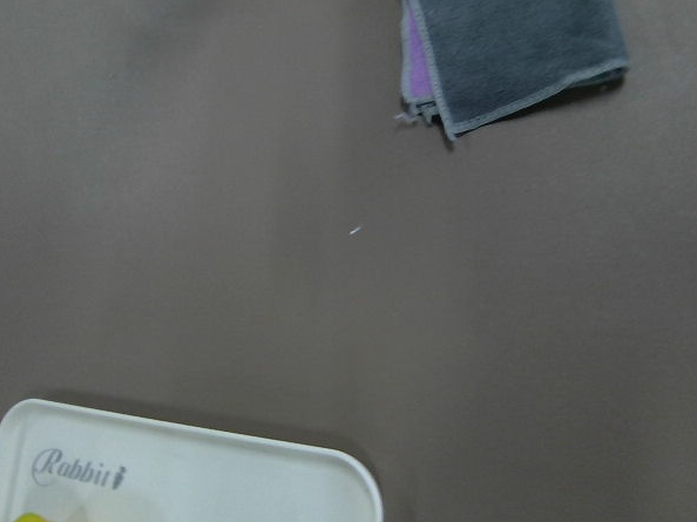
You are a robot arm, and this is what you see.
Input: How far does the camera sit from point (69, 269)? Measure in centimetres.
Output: Approx. 43.4 centimetres.
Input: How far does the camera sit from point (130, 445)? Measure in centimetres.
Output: Approx. 38.2 centimetres.
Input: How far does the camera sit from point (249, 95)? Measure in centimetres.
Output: Approx. 40.0 centimetres.
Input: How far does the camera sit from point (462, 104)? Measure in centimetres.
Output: Approx. 33.3 centimetres.
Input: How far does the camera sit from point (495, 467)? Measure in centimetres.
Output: Approx. 29.7 centimetres.
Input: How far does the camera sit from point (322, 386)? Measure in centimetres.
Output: Approx. 34.1 centimetres.
